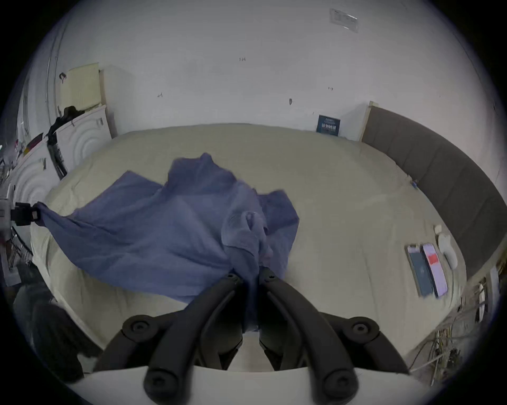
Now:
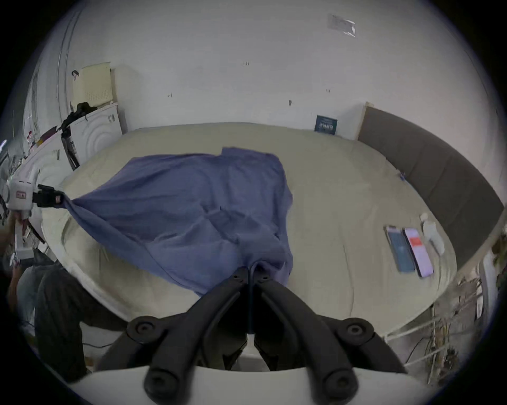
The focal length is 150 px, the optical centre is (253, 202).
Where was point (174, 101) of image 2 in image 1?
[165, 102]
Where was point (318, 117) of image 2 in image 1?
[321, 117]
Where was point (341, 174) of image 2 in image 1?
[356, 185]
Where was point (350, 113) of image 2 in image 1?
[354, 113]
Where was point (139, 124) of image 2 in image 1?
[129, 128]
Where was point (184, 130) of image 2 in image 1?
[175, 134]
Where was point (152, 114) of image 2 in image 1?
[143, 117]
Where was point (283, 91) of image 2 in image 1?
[282, 90]
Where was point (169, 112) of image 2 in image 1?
[160, 114]
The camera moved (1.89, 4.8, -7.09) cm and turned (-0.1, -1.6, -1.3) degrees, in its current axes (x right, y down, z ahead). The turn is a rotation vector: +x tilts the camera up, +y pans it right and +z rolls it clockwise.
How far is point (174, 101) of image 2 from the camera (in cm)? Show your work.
Same point in image 1: (165, 102)
Lens distortion: too large to triangulate
Depth ≈ 98.8 cm
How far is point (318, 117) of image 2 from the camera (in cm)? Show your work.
Same point in image 1: (321, 117)
Lens distortion: too large to triangulate
Depth ≈ 101.1 cm
